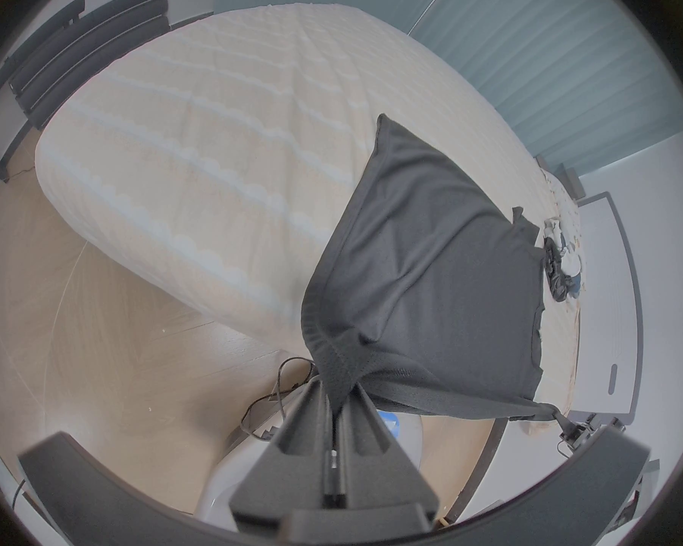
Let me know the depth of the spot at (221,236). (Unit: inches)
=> about 5.9 inches
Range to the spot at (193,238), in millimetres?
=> about 142 millimetres
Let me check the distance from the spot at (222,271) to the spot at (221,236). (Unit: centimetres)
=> about 3.1 centimetres
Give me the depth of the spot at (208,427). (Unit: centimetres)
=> about 40.2 centimetres
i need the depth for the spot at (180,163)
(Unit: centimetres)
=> about 14.0 centimetres
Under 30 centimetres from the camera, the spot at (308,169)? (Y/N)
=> Y
